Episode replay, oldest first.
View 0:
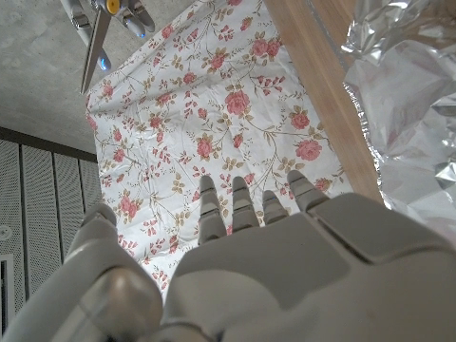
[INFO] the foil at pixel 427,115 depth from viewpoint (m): 0.216
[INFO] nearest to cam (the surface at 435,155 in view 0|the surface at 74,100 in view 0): surface at 435,155 in view 0
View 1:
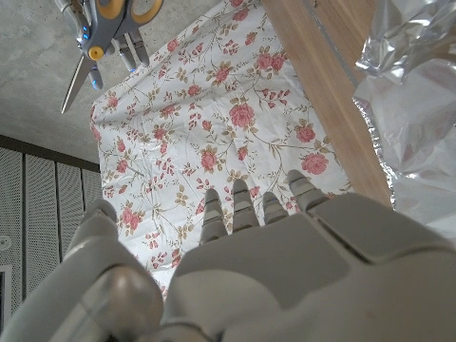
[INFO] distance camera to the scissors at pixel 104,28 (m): 0.228
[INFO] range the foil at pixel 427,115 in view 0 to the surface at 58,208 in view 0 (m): 1.727
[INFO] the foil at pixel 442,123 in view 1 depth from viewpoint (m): 0.216
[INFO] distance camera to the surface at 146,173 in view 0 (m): 0.799
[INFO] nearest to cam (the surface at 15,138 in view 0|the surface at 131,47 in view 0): surface at 131,47 in view 0
